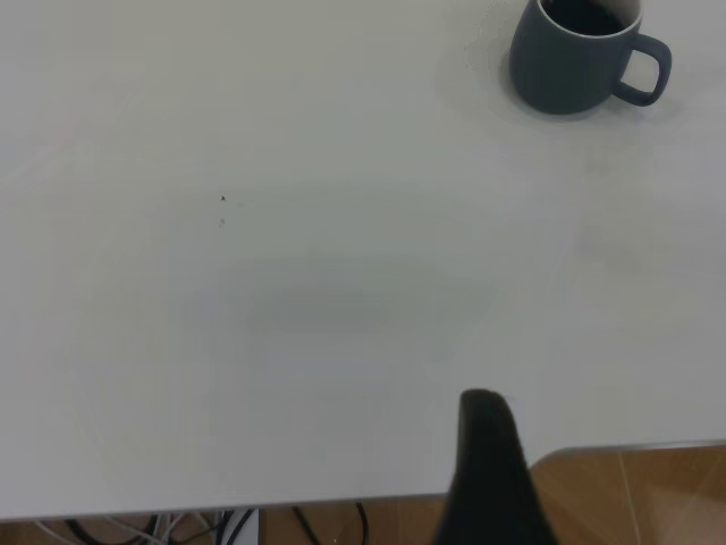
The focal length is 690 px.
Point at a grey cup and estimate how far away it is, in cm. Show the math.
Pixel: (580, 57)
Endpoints: (508, 57), (672, 57)
Apparent size = 672 - 508 = 164 px
True size ≈ 12.5 cm
Distance = focal length · true size / apparent size = 690 · 12.5 / 164 = 52.6 cm
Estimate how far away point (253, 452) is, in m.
0.47
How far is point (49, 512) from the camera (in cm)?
44.9
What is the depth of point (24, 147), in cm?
56.5
